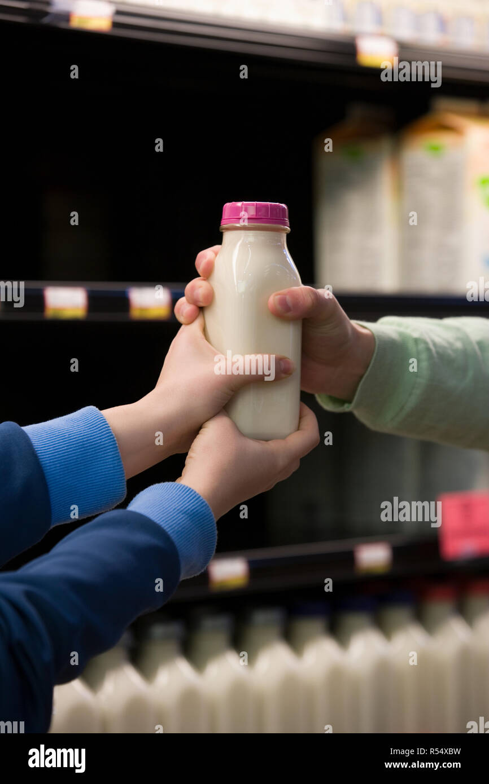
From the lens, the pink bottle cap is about 828 mm away.
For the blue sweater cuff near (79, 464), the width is 75 mm.
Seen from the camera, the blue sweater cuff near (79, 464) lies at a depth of 829 mm.
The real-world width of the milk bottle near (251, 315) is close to 69 mm.
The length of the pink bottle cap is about 48 mm.
